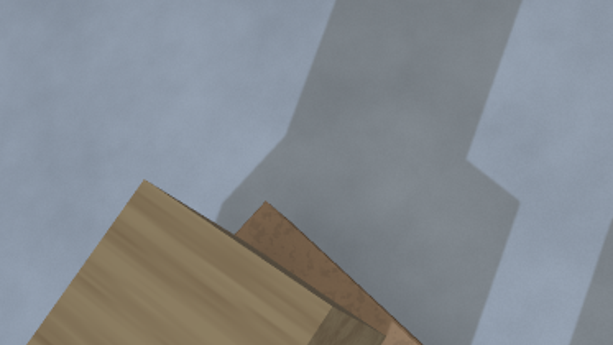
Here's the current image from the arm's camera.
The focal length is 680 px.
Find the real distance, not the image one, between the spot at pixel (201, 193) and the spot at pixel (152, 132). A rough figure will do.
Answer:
4 cm
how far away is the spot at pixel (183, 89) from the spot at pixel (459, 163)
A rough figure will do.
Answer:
14 cm
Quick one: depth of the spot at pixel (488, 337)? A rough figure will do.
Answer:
25 cm
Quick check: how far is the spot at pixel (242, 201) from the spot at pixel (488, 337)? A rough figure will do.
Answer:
12 cm
